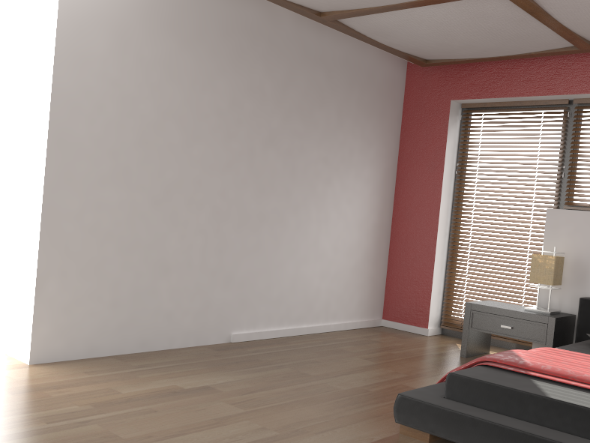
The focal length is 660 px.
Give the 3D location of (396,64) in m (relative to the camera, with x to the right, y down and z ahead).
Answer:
(0.92, -1.43, 6.07)

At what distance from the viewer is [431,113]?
599 centimetres

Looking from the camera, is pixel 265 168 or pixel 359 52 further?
pixel 359 52

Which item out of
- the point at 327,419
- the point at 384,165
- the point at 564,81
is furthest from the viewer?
the point at 384,165

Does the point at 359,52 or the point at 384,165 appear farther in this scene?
the point at 384,165

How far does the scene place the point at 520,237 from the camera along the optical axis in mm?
5542

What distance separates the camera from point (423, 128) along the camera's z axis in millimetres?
6032

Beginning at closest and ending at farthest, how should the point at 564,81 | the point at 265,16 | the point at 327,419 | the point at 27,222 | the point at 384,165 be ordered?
the point at 327,419, the point at 27,222, the point at 265,16, the point at 564,81, the point at 384,165

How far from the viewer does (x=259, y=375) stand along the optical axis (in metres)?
3.95

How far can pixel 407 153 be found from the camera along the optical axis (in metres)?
6.14

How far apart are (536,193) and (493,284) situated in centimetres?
85

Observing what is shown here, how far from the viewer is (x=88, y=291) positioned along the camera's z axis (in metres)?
3.97

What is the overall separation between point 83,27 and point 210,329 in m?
2.14

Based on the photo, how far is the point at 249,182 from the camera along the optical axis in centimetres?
485

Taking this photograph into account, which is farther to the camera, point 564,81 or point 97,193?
point 564,81

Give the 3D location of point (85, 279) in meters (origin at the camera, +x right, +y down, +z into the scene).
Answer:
(-1.24, 0.35, 3.94)

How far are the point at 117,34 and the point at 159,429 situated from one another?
234cm

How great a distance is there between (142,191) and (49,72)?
88 cm

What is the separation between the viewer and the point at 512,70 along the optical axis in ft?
18.0

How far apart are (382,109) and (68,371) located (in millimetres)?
3575

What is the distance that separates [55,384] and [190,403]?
715 mm

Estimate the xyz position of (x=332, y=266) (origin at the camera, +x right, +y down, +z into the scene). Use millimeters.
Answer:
(318, 382, 5623)

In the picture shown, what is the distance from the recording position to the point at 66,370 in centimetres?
368
